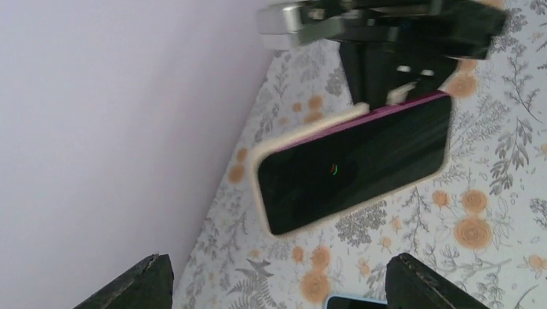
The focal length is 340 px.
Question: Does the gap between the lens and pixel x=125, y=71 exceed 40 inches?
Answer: no

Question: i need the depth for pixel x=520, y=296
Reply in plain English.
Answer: The depth of pixel x=520, y=296 is 36.8 centimetres.

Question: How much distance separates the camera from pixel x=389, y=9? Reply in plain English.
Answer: Pixel x=389, y=9 lies at roughly 19.7 centimetres from the camera.

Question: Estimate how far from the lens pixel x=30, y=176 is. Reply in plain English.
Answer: The range from the camera to pixel x=30, y=176 is 42.3 centimetres.

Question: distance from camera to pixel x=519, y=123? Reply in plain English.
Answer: The estimated depth of pixel x=519, y=123 from the camera is 43.6 centimetres.

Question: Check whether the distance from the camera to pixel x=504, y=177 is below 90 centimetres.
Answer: yes

